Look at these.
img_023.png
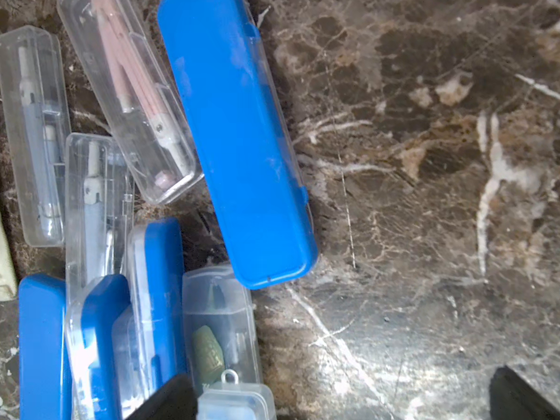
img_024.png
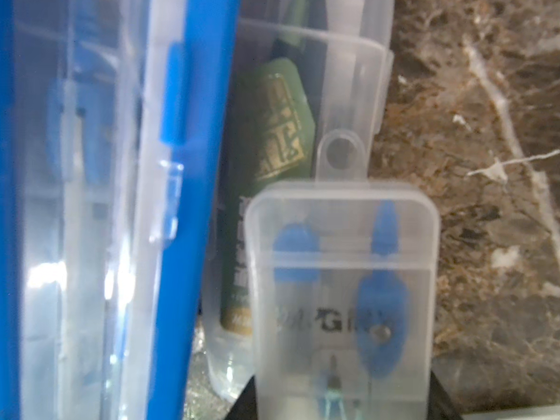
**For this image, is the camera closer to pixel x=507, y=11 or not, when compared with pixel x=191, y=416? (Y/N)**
Y

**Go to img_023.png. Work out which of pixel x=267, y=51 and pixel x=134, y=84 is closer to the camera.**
pixel x=267, y=51

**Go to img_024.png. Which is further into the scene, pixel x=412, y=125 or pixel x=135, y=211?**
pixel x=412, y=125

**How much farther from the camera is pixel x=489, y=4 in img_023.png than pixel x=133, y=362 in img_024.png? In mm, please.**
50 mm

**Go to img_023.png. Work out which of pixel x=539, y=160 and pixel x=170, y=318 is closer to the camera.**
pixel x=539, y=160

